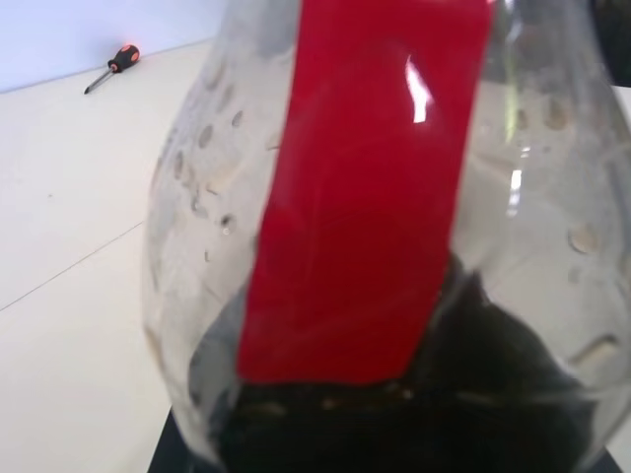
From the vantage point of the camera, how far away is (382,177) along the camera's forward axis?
100 mm

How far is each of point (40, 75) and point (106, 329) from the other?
52.2 centimetres

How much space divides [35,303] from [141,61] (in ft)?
1.926

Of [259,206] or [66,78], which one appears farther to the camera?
[66,78]

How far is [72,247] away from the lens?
29.4 centimetres

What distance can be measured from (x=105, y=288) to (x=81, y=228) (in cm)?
8.0

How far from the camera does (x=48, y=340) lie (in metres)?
0.230

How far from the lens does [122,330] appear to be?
0.237m

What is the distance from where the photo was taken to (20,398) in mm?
202

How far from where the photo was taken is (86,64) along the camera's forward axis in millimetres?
598

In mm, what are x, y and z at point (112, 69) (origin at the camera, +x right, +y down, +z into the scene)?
(-305, -257, 584)

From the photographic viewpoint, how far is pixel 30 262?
28.1 centimetres

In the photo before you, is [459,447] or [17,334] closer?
[459,447]

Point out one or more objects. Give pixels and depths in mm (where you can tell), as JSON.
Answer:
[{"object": "dark drink", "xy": [473, 395], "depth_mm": 72}, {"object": "red strip", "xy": [365, 197]}]

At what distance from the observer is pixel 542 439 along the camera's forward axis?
6.7 centimetres

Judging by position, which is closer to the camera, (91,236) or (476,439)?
(476,439)

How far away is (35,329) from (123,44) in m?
0.551

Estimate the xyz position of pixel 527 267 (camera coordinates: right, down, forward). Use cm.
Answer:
(8.6, 1.1, 15.7)
